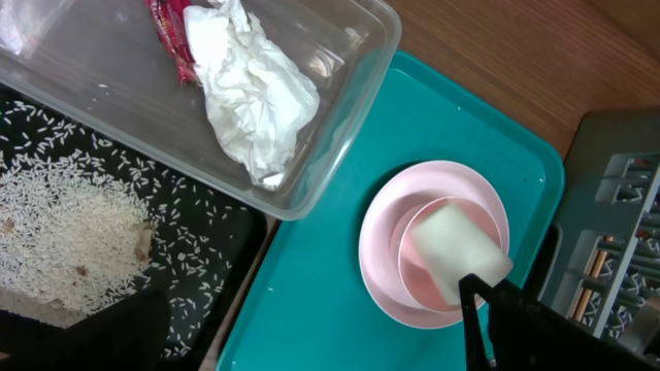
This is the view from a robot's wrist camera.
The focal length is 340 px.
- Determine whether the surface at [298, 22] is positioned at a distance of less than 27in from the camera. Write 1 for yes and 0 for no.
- 1
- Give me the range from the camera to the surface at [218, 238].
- ~13.0in
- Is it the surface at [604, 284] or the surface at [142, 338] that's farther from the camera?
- The surface at [604, 284]
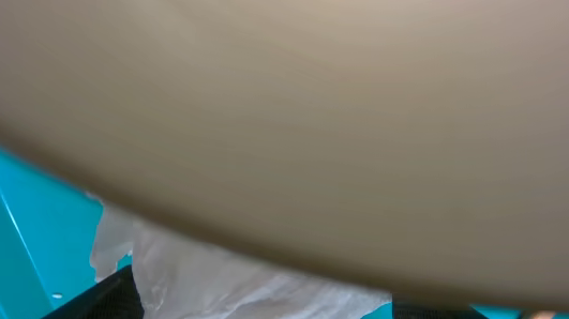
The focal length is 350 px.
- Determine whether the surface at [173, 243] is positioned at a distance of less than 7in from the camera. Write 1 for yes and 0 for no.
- 1
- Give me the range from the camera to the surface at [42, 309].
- ~6.7in
